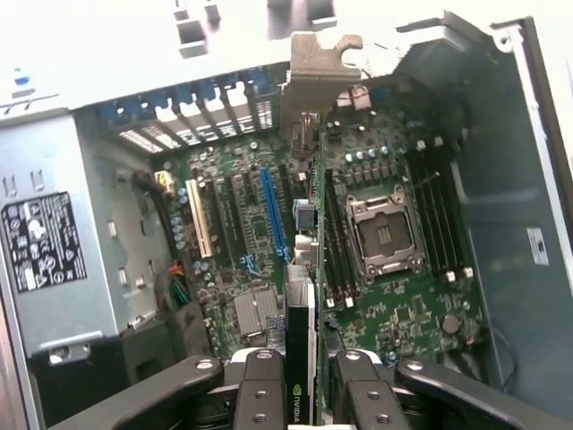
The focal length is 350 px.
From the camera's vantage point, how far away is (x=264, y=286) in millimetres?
391

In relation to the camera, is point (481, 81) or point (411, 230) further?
point (411, 230)

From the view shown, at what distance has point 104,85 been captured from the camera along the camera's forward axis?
24.7cm

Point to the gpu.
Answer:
(300, 270)

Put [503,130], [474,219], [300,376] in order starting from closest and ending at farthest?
[300,376] → [503,130] → [474,219]

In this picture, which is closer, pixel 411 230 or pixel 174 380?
pixel 174 380

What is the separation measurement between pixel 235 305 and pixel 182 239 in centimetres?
9.4

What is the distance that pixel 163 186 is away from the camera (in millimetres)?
358

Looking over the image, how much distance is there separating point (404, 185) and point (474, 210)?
3.04 inches

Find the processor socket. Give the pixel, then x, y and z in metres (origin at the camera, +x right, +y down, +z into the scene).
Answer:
(380, 234), at (0.106, 0.017, 0.394)

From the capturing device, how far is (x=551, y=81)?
0.25 metres

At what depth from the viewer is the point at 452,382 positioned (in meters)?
0.09

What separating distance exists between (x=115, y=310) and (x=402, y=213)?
0.984 feet

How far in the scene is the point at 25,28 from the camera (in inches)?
16.14

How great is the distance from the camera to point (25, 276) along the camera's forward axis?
0.812 feet

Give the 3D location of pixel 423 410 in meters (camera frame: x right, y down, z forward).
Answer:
(0.037, 0.052, 0.094)

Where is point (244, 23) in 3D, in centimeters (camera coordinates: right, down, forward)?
(-4.9, -23.3, 41.7)

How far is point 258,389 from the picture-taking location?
0.09 metres

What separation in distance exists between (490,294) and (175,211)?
1.169 ft

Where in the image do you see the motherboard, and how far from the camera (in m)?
(260, 270), 0.394 m
